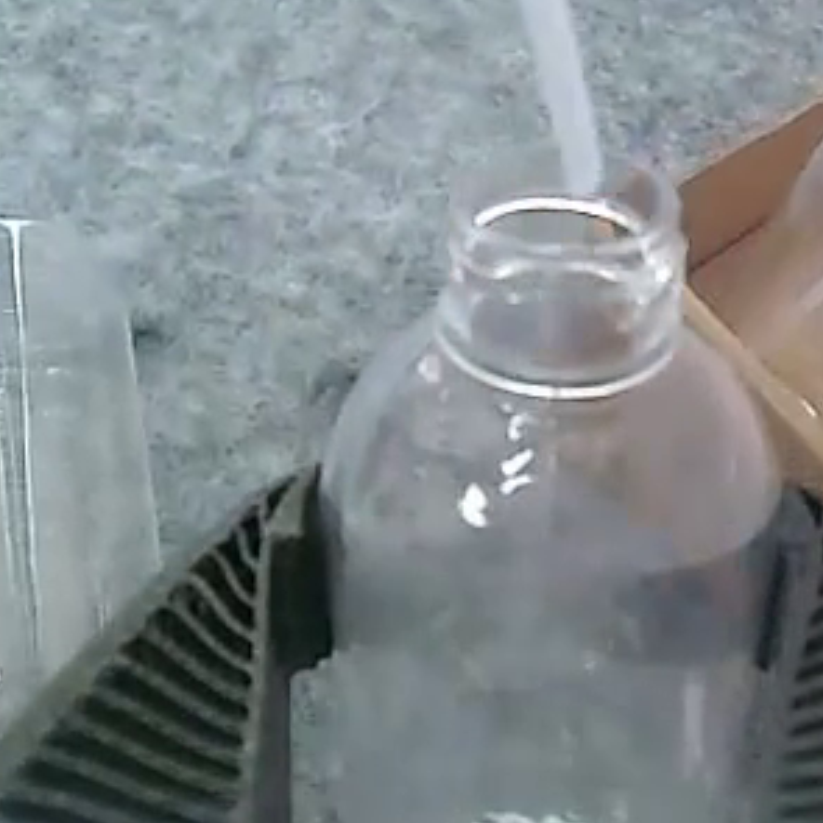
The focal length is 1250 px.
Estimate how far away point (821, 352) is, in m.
0.287
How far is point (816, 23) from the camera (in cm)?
37.2
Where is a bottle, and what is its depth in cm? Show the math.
Pixel: (553, 484)
Opposite edges: (336, 548), (774, 548)
Apparent span = 774 - 336 = 438 px
Physical span ≈ 4.1 cm
Distance = focal length * physical span / apparent span = 1250 * 4.1 / 438 = 11.7 cm
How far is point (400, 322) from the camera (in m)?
0.268
